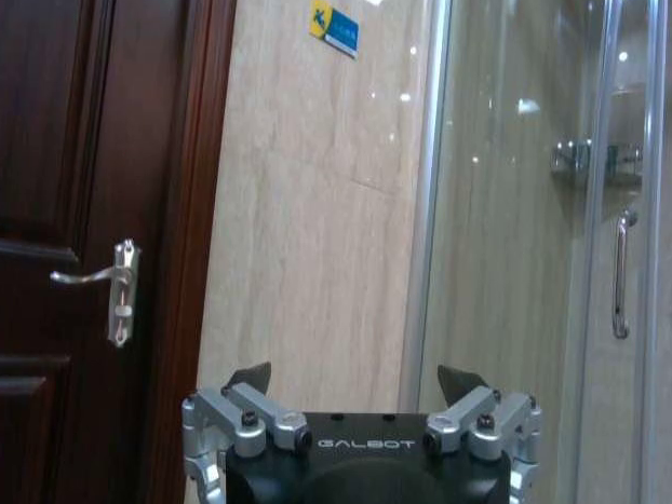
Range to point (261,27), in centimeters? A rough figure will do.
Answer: 68
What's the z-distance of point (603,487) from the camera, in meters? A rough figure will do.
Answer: 0.53
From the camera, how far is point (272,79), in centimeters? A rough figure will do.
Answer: 69
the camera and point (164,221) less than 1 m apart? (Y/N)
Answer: Y.
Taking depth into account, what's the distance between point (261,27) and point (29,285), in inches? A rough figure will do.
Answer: 20
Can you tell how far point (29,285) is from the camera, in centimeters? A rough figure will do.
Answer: 57
